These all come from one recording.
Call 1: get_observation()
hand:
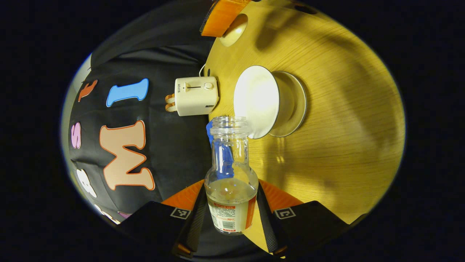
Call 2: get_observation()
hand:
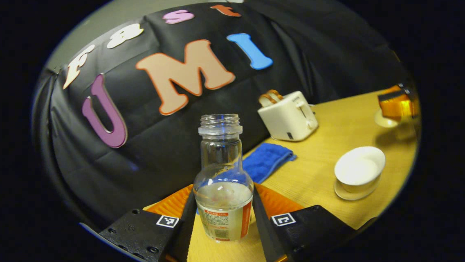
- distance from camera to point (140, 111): 32.9 cm
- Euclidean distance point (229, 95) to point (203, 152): 36.2 cm
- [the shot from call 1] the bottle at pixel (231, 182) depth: 9.8 cm
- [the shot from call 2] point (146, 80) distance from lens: 32.8 cm
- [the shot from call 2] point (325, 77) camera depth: 52.1 cm
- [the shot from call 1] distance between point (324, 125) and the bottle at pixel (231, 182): 12.8 cm
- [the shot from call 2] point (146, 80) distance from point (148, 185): 40.5 cm
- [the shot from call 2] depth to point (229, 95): 43.5 cm
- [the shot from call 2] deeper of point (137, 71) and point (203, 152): Point (137, 71)
